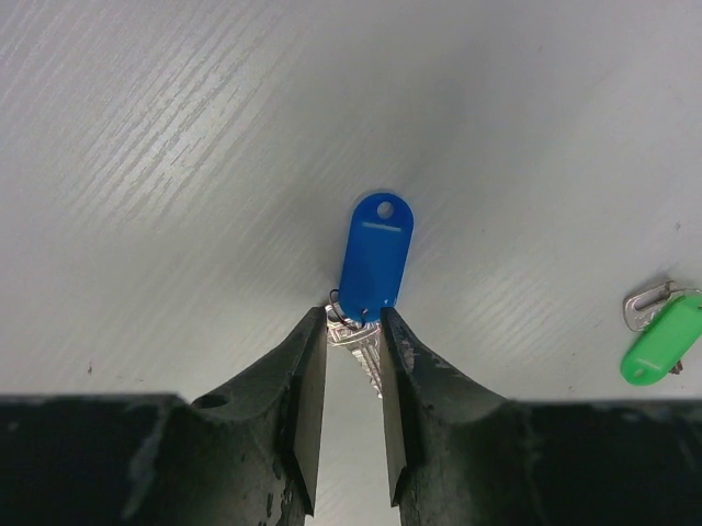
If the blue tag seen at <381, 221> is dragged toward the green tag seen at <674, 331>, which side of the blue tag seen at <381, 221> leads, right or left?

right

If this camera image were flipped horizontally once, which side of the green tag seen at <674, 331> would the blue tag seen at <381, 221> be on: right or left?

right

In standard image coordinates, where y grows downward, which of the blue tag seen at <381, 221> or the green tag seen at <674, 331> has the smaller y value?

the blue tag

